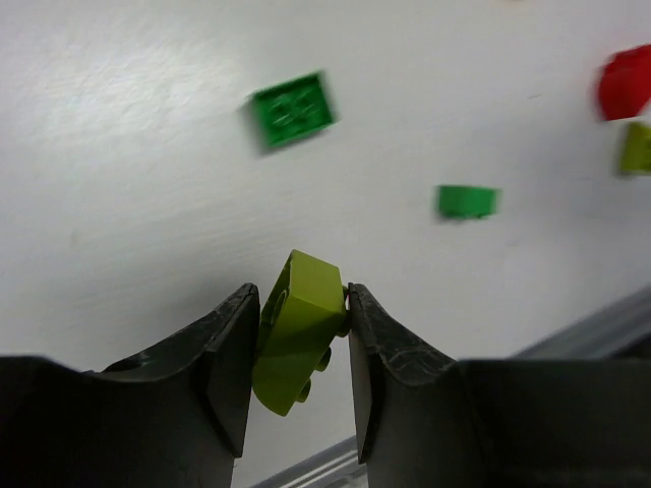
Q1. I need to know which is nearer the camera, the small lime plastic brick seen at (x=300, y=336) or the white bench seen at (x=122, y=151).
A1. The small lime plastic brick.

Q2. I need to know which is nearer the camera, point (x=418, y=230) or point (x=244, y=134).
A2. Point (x=244, y=134).

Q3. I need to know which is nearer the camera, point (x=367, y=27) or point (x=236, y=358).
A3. Point (x=236, y=358).

